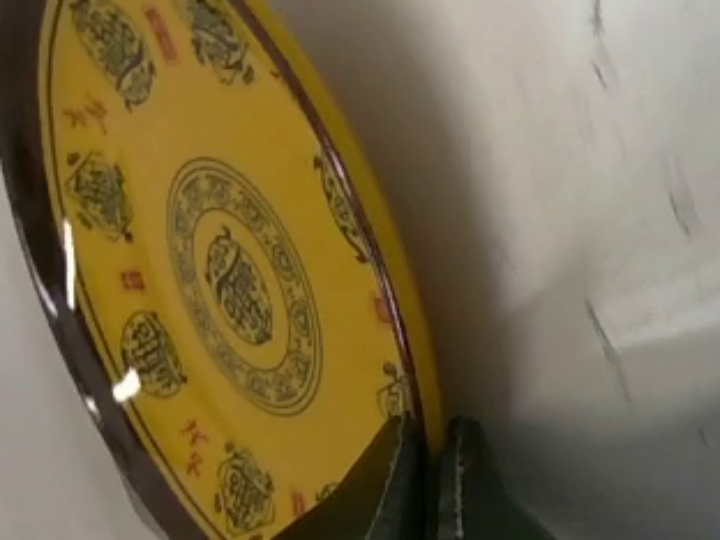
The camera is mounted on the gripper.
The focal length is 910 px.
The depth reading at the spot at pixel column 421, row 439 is 13.0 centimeters.
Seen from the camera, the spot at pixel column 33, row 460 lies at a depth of 26.3 centimeters.
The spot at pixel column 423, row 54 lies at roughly 13.9 centimeters from the camera.
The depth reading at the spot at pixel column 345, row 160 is 12.7 centimeters.
